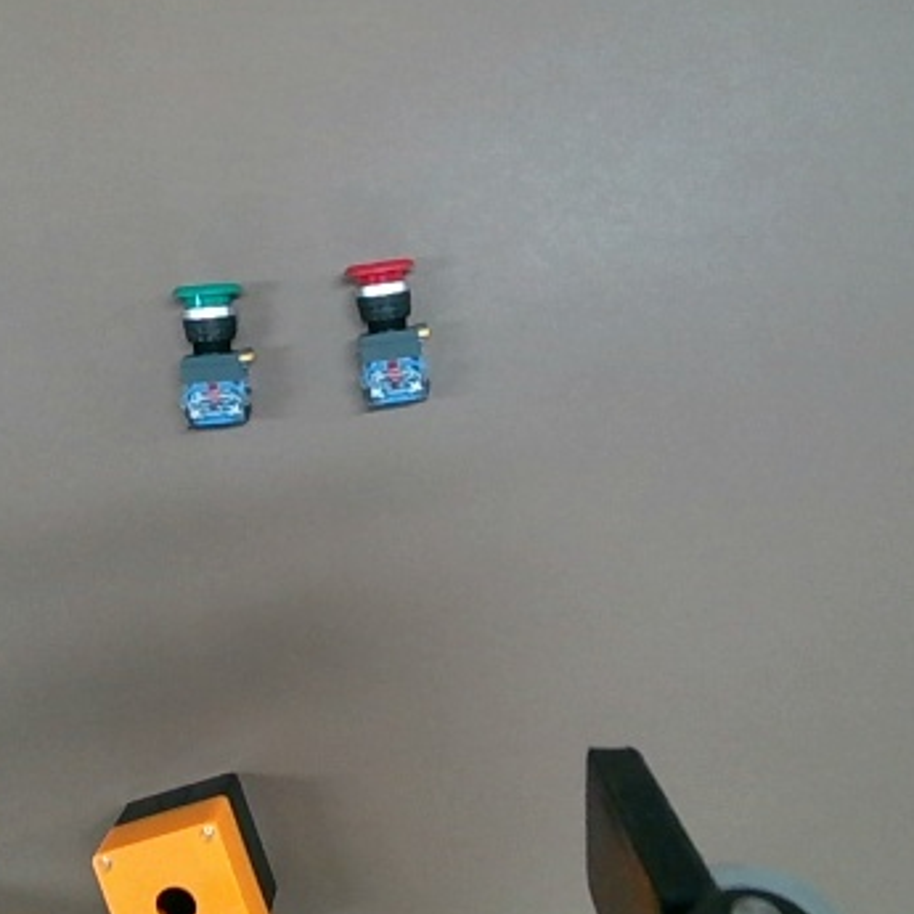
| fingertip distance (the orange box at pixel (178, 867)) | 43 centimeters |
